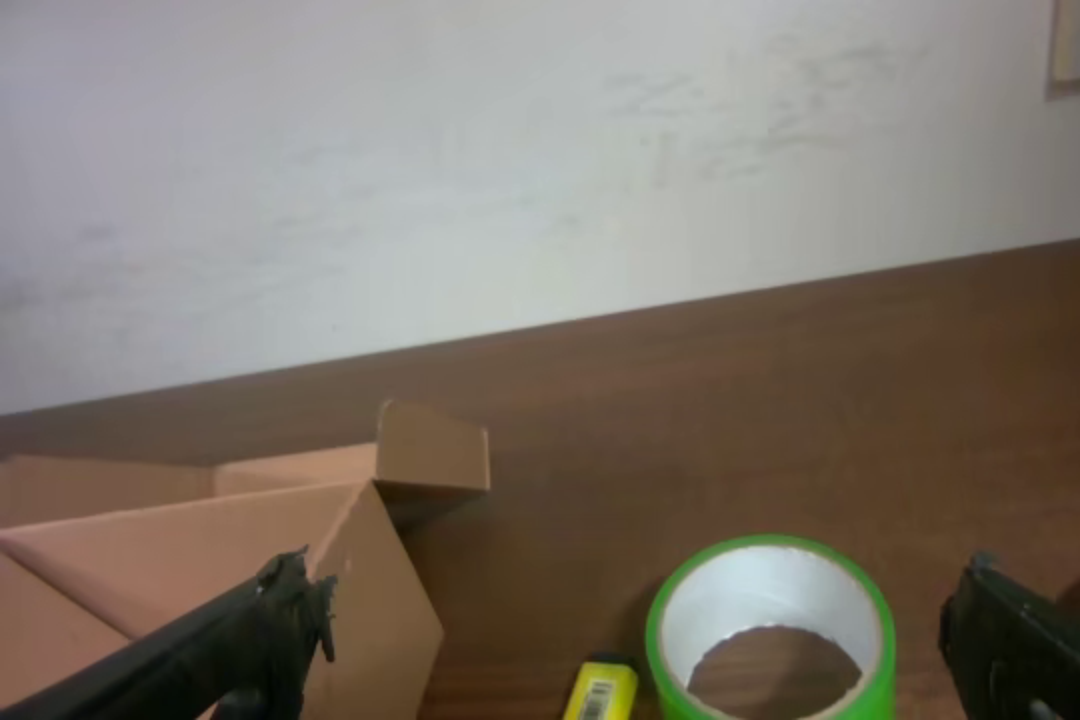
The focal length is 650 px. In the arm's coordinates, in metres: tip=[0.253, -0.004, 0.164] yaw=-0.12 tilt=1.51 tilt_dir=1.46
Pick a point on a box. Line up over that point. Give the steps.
Box: at (135, 539)
Spot straight below the gripper: below the image
Gap right in the image ≈ -0.252 m
Gap up in the image ≈ 0.154 m
Image right, in the arm's axes = (cos(yaw), sin(yaw)) = (cos(-0.12), sin(-0.12)) = (0.993, -0.120)
Image up, in the arm's axes = (-sin(yaw), cos(yaw)) = (0.120, 0.993)
Move = gap right * image right + gap up * image up = -0.252 * (0.993, -0.120) + 0.154 * (0.120, 0.993) = (-0.232, 0.183) m
New position = tip + move = (0.253, -0.004) + (-0.232, 0.183) = (0.021, 0.179) m
Distance to move = sqrt((-0.232)^2 + 0.183^2) = 0.295 m
Already lined up (within 0.02 m)? 0.295 >= 0.02, so no
